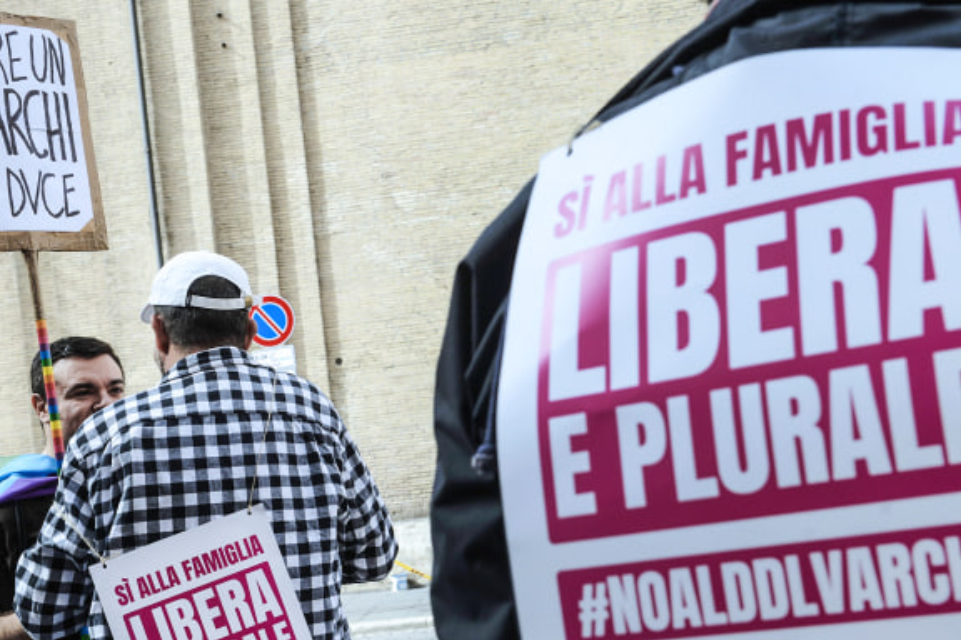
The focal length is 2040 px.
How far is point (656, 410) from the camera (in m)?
2.27
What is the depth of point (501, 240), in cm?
244.1
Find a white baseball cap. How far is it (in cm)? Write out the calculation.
Location: (191, 272)
Opposite edges: (152, 287), (247, 279)
Span in the image = √((247 − 152)² + (287 − 279)²) = 95 px
Real span ≈ 17.1 cm
Distance = focal length × real span / span in the image = 2040 × 17.1 / 95 = 367.2 cm
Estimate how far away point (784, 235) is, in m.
2.25
